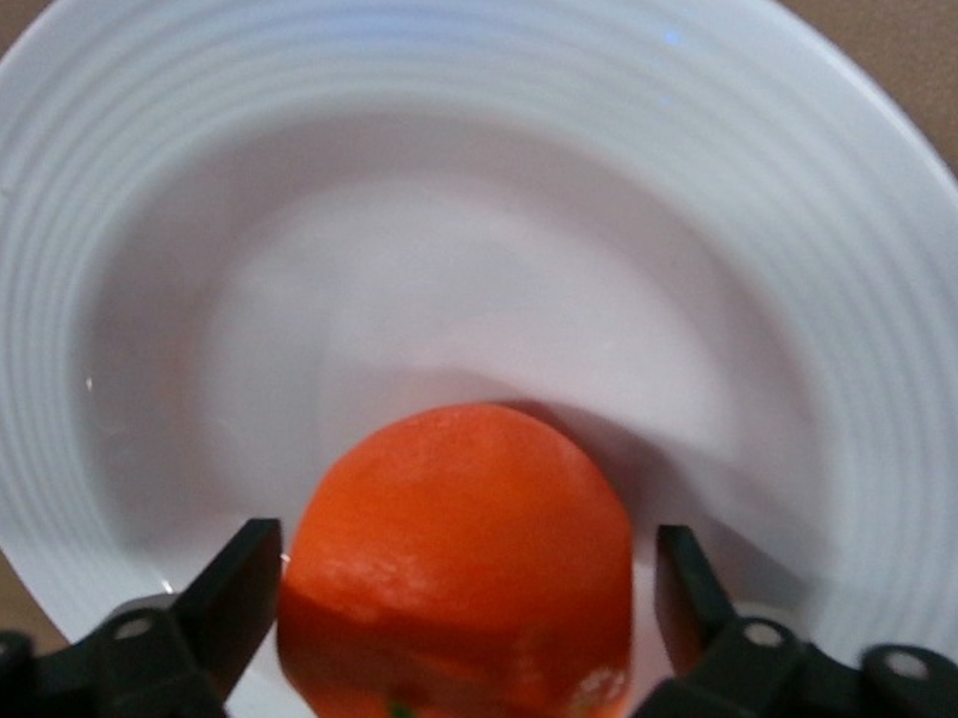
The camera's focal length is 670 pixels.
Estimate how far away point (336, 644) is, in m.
0.116
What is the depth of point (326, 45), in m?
0.106
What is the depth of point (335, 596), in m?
0.117
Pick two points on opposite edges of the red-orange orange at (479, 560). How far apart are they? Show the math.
Physical size ≈ 6.6 cm
Edge pixels: (288, 560), (631, 560)
Size in pixels = 631 − 288 = 343 px
